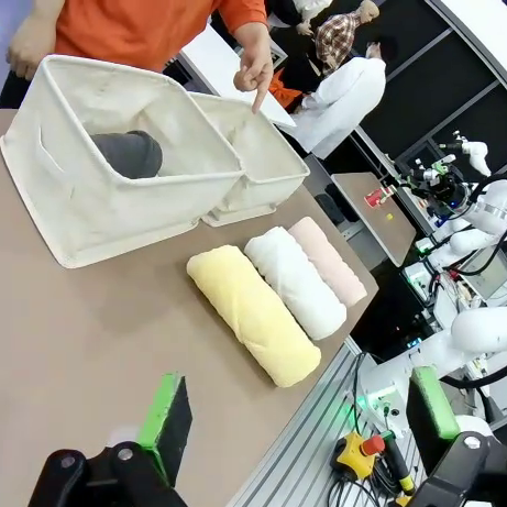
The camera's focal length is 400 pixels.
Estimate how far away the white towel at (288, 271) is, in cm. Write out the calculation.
Actual span ~ 20.3 cm
Opposite edges: (261, 236), (334, 331)
Span in pixels = sqrt((334 - 261)**2 + (331 - 236)**2) = 120 px
Distance = focal length * actual span / span in pixels = 400 * 20.3 / 120 = 67.7 cm
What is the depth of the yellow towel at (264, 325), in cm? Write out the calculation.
Actual span ~ 21.4 cm
Opposite edges: (208, 252), (304, 378)
Span in pixels = sqrt((304 - 208)**2 + (378 - 252)**2) = 158 px
Distance = focal length * actual span / span in pixels = 400 * 21.4 / 158 = 54.2 cm
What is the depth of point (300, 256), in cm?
68.6
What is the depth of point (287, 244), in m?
0.676
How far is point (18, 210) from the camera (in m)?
0.383
